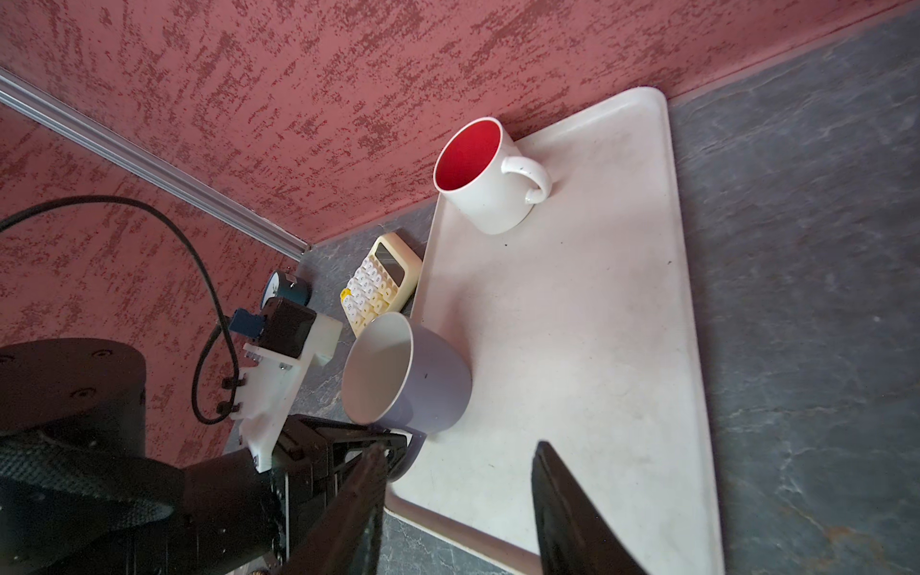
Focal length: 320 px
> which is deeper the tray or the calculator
calculator
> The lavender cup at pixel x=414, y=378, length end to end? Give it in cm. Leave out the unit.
11.8
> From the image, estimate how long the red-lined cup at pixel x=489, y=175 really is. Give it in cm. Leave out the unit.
11.1
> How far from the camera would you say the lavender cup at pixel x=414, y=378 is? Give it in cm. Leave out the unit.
24.7
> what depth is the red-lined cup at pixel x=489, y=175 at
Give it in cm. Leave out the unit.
29.2
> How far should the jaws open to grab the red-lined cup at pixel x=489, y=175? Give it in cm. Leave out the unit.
7.6
